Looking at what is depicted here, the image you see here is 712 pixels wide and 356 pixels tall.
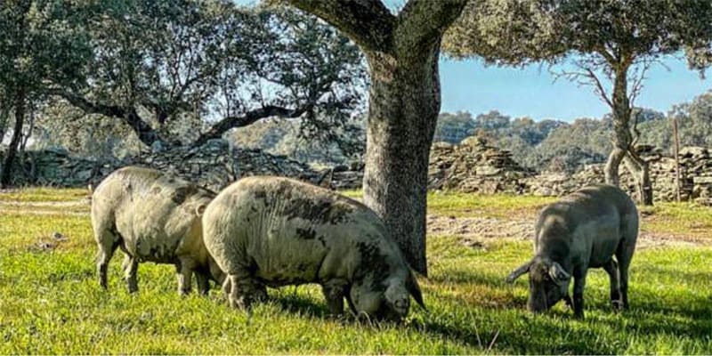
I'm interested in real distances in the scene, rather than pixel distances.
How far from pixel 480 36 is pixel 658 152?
9105 mm

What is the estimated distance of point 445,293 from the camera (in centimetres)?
681

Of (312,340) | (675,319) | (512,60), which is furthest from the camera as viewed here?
(512,60)

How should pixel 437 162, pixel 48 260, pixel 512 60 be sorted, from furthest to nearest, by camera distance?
pixel 437 162 → pixel 512 60 → pixel 48 260

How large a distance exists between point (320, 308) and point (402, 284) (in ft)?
3.50

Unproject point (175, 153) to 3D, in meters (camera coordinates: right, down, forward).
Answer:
(-7.49, -1.02, 29.53)

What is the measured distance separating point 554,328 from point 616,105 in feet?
59.6

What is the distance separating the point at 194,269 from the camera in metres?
6.04

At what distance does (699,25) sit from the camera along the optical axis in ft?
61.9

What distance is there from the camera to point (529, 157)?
158ft

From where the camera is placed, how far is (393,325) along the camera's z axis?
4836mm

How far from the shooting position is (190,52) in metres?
34.9

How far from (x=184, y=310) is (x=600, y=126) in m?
80.3

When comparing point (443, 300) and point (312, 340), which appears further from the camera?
point (443, 300)

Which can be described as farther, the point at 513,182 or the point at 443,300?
the point at 513,182

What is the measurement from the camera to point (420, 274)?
25.4 feet

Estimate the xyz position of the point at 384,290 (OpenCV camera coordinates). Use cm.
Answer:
(20, 79, 496)

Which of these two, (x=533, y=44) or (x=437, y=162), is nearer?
(x=533, y=44)

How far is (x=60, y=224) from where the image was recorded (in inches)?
528

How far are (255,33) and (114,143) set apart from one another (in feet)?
93.8

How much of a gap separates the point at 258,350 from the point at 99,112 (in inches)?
1227

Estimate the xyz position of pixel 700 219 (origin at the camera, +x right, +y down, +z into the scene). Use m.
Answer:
(9.10, 1.09, 18.75)

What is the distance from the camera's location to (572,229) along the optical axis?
6289 mm
